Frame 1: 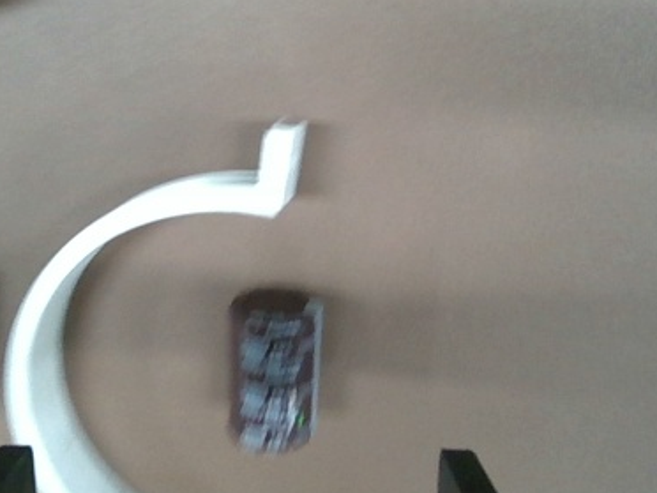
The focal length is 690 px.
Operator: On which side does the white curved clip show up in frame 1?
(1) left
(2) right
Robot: 1
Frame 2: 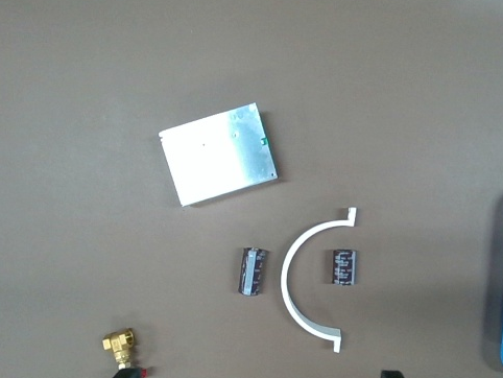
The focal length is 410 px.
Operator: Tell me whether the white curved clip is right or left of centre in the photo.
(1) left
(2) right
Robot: 2
